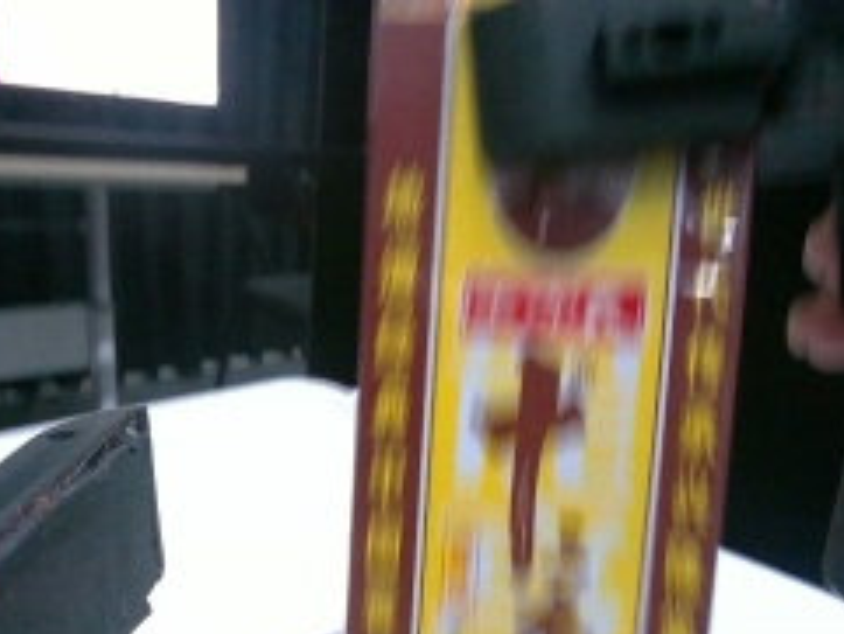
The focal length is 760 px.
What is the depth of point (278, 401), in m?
0.42
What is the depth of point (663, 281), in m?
0.10
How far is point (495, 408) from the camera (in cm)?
10.8
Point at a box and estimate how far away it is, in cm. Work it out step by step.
Location: (555, 271)
Opposite edges: (363, 358), (729, 383)
Size in the image = sqrt((729 - 363)**2 + (383 - 358)**2) = 367 px
Real size ~ 5.1 cm
Depth = focal length * real size / size in the image = 760 * 5.1 / 367 = 10.6 cm
